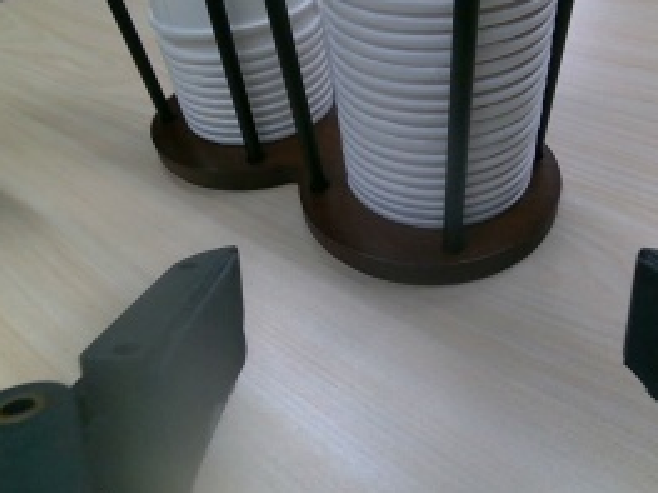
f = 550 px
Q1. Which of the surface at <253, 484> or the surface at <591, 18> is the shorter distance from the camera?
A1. the surface at <253, 484>

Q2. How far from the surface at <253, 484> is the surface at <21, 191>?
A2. approximately 7.8 in

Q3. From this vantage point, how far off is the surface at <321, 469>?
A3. approximately 6.1 in

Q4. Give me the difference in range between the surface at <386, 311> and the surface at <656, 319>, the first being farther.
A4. approximately 4.1 in

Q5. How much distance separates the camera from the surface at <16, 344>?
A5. approximately 8.1 in

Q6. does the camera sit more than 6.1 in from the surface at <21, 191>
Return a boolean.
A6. true

